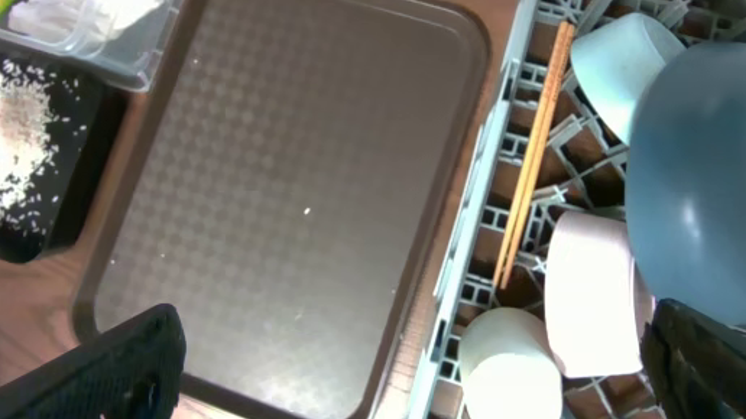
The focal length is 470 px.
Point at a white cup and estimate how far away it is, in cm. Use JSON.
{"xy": [623, 52], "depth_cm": 31.9}
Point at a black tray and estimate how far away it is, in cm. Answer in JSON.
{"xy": [273, 214], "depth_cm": 43.8}
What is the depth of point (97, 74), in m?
0.462
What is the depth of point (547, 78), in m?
0.411
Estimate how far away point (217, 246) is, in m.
0.439
